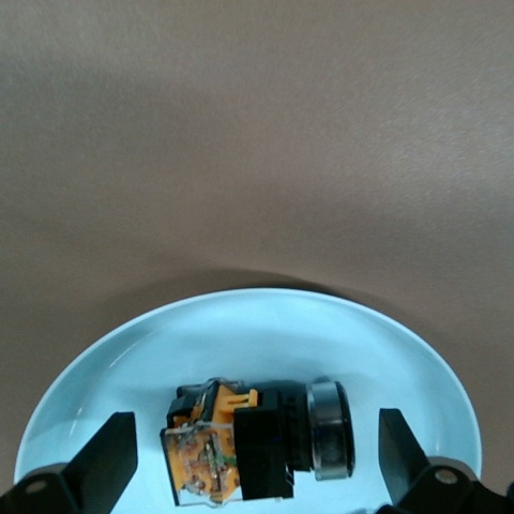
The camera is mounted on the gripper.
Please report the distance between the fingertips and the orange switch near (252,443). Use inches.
Approximately 0.8 inches.
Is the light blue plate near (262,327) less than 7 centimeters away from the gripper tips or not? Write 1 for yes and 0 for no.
1
